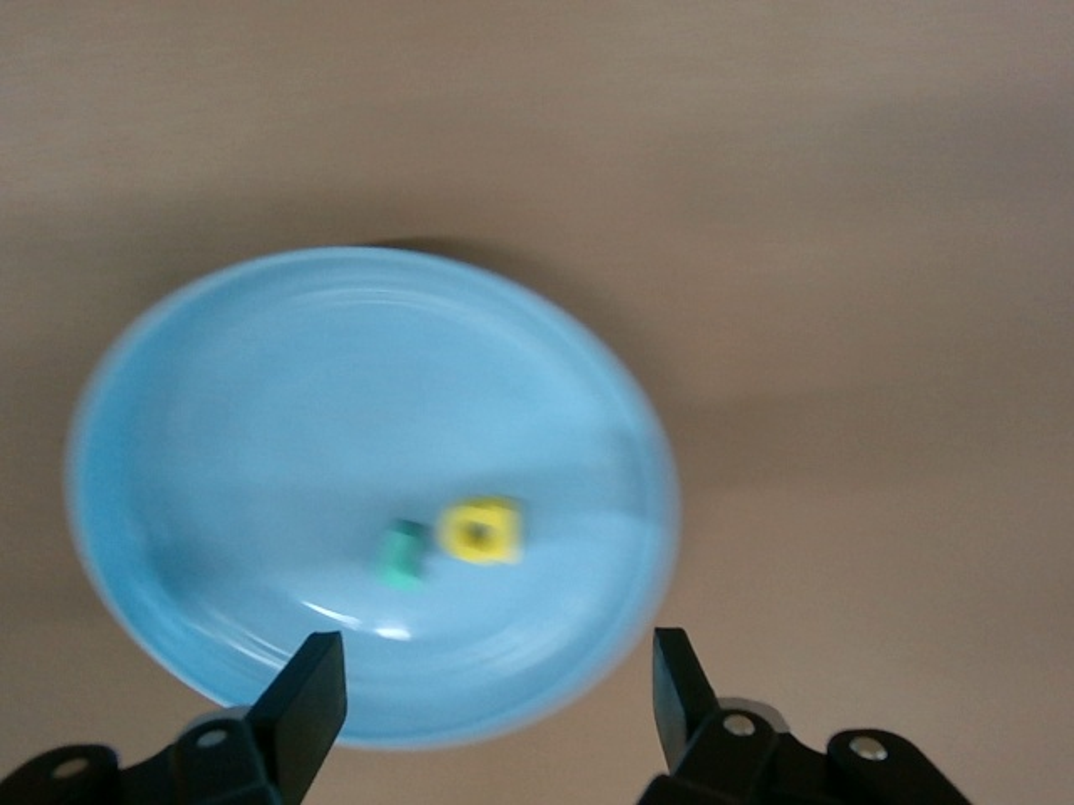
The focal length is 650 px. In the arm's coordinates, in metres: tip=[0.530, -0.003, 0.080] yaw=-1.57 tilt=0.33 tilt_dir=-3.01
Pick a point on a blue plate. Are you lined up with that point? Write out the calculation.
Blue plate: at (314, 398)
Going straight down, the gripper lands at: (503, 491)
Error right in the image ≈ -0.062 m
Error up in the image ≈ 0.039 m
Image right, in the arm's axes = (cos(yaw), sin(yaw)) = (cos(-1.57), sin(-1.57)) = (0.001, -1.000)
Image up, in the arm's axes = (-sin(yaw), cos(yaw)) = (1.000, 0.001)
Move = error right × image right + error up × image up = -0.062 × (0.001, -1.000) + 0.039 × (1.000, 0.001) = (0.039, 0.062) m
Target = tip + move = (0.530, -0.003) + (0.039, 0.062) = (0.569, 0.059) m
Length of the move = √(0.039² + 0.062²) = 0.073 m
Lined up (within 0.02 m)? 0.073 ≥ 0.02, so no
